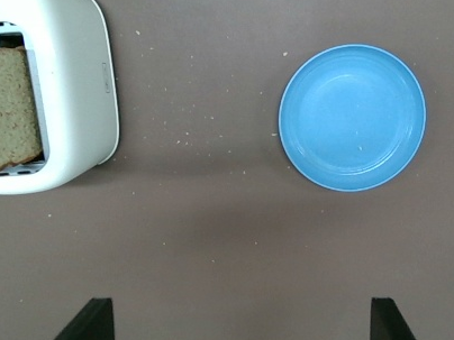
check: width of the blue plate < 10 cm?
no
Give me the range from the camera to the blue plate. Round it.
60 cm
